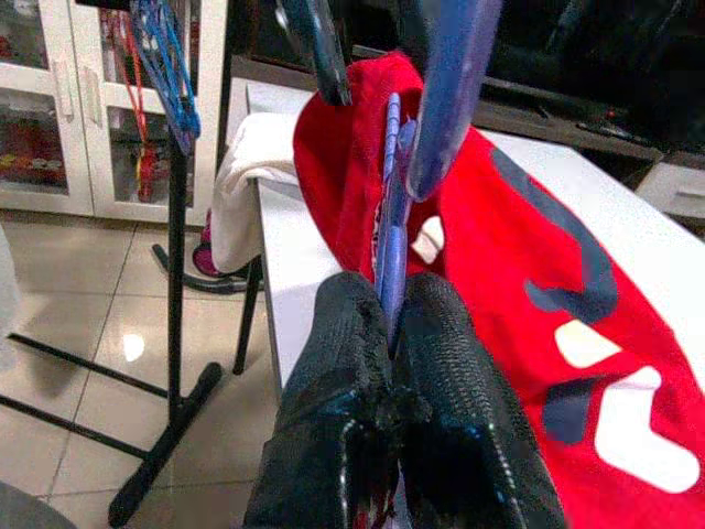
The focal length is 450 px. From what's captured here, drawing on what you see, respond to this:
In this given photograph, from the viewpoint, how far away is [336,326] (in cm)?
7.1

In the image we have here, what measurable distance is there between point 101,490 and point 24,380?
0.33m

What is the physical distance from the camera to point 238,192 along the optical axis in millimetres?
535

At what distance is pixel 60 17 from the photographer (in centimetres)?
114.0

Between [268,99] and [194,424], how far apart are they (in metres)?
0.70

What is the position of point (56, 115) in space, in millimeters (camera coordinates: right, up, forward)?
(-848, 422, 1274)

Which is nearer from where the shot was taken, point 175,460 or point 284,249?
point 284,249

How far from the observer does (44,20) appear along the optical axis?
44.85 inches

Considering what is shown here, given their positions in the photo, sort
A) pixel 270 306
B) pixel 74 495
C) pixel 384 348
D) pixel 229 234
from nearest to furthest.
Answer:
pixel 384 348, pixel 270 306, pixel 229 234, pixel 74 495

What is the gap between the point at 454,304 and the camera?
0.08 m

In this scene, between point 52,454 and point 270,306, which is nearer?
point 270,306

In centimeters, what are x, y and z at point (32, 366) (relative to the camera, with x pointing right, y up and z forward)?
(-72.6, -23.5, 101.1)

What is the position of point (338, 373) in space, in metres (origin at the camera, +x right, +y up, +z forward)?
(-0.002, -0.015, 0.062)

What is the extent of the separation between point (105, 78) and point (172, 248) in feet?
2.55

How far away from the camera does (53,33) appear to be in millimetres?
1158

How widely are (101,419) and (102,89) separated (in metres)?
0.89

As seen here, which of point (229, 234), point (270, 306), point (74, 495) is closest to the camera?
point (270, 306)

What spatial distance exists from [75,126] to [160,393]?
83.5 cm

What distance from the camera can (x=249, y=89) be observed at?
0.78 metres

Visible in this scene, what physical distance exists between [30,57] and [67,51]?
104 millimetres

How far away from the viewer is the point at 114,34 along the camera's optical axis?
3.931 ft

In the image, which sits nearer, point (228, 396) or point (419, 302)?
point (419, 302)

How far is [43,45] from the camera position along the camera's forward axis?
46.35 inches
